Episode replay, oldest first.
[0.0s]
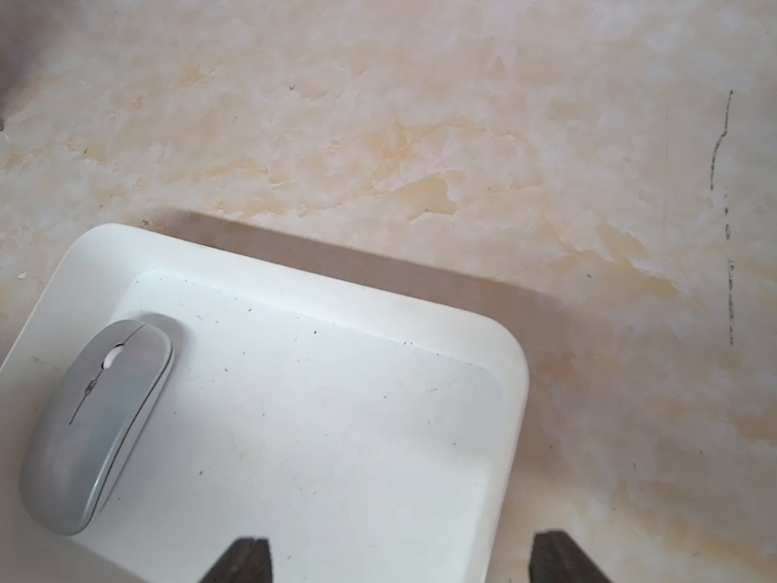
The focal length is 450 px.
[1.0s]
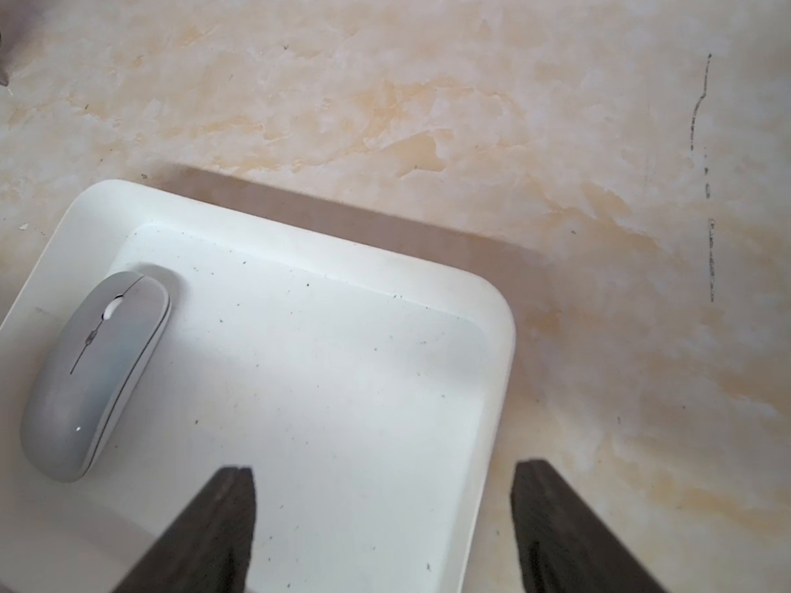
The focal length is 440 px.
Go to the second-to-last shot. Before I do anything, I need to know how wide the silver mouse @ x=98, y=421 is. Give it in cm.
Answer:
5.3
